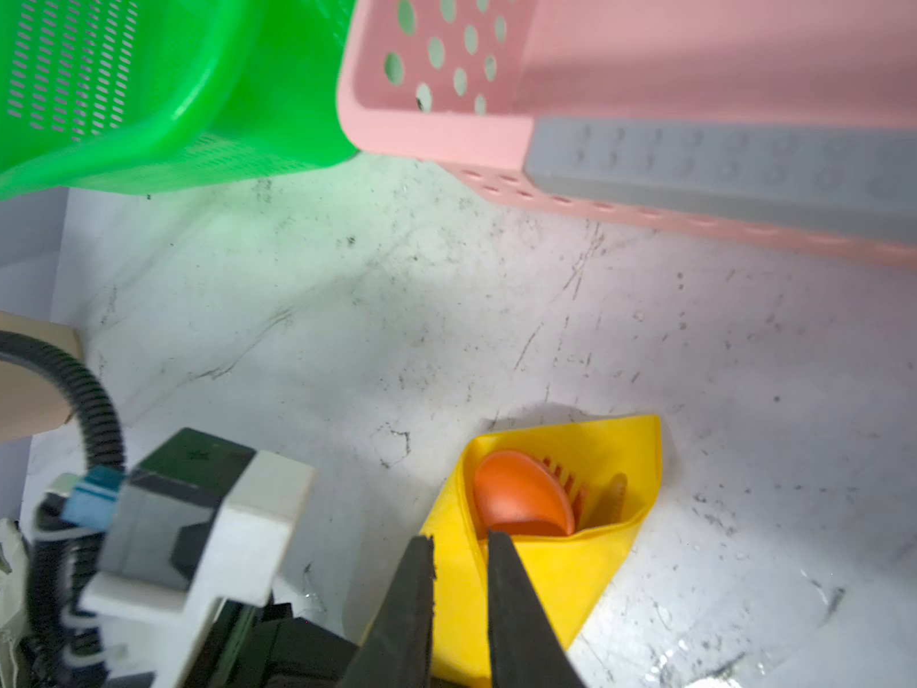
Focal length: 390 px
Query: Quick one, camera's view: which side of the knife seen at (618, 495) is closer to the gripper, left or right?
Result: left
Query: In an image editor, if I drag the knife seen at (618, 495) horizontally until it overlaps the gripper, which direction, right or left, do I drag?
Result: left
